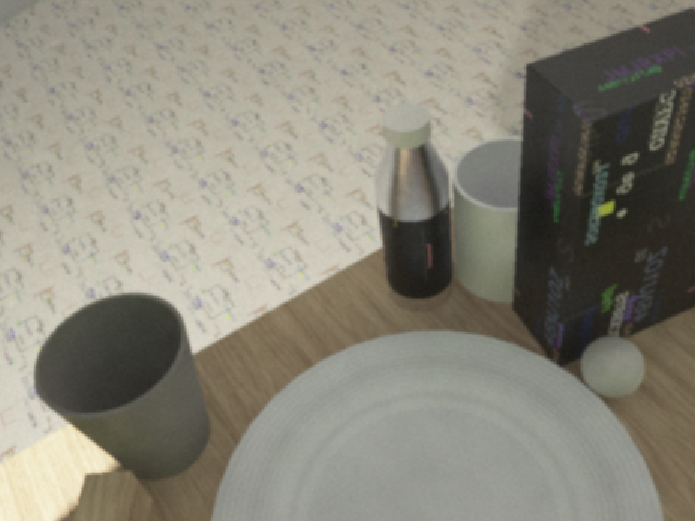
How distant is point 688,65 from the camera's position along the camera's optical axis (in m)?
0.363

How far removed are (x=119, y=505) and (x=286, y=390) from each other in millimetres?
127

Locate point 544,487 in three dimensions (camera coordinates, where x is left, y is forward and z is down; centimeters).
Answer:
(-12.0, 43.6, 13.9)

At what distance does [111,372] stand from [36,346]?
4.068 ft

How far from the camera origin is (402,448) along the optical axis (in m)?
0.467

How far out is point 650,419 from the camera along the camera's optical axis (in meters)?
0.461

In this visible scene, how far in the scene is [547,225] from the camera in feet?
1.406

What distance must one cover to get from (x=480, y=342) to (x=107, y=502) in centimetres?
25.8

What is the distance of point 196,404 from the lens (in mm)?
459

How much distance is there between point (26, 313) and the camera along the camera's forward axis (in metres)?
1.677

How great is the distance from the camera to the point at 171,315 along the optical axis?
44.8 cm

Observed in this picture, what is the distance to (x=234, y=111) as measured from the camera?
2.125 metres

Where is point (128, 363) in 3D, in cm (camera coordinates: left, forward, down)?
(14.7, 49.0, 6.9)

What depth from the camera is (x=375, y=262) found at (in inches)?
23.12

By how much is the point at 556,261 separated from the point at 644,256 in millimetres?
58

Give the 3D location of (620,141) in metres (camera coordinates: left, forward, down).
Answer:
(-0.139, 0.360, -0.060)
